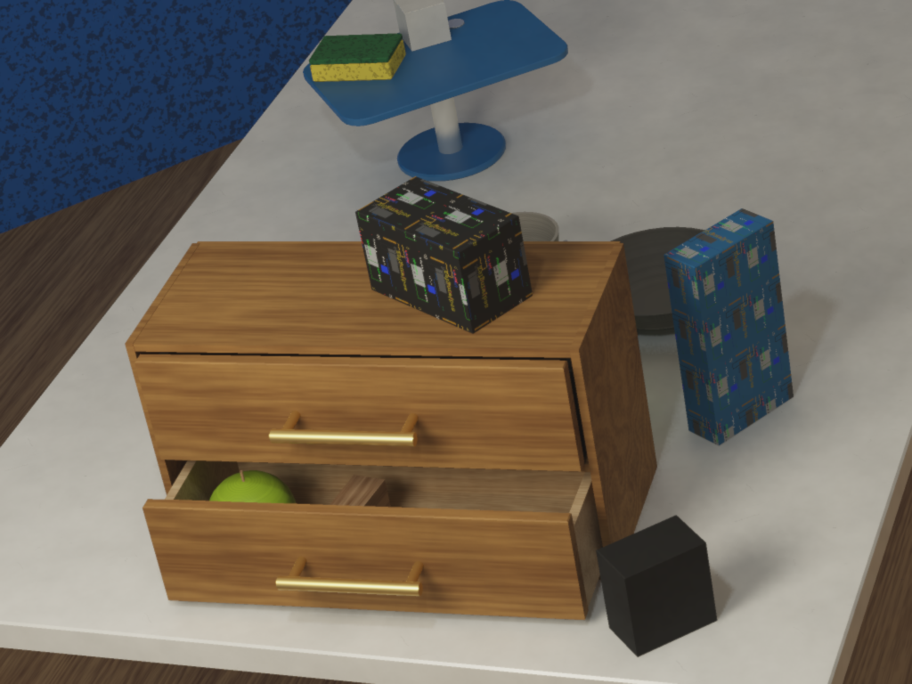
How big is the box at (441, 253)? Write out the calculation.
True size ≈ 15.0 cm
Edges: (356, 219), (531, 289)
Size in pixels = √((531 - 356)² + (289 - 219)²) = 188 px
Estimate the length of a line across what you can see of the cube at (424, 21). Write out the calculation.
True size ≈ 5.2 cm
Edges: (398, 26), (446, 17)
Size in pixels = √((446 - 398)² + (26 - 17)²) = 49 px
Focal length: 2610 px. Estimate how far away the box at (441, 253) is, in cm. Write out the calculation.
Distance from the camera = focal length × true size / size in pixels = 2610 × 15.0 / 188 = 208.2 cm
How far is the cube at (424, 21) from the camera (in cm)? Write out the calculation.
Distance from the camera = focal length × true size / size in pixels = 2610 × 5.2 / 49 = 277.0 cm
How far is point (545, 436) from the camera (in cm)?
202.8
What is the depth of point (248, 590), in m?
2.135
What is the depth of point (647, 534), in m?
2.018
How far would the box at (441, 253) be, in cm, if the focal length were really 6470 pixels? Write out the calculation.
Distance from the camera = focal length × true size / size in pixels = 6470 × 15.0 / 188 = 516.2 cm
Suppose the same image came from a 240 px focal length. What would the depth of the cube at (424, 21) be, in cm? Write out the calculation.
Distance from the camera = focal length × true size / size in pixels = 240 × 5.2 / 49 = 25.5 cm
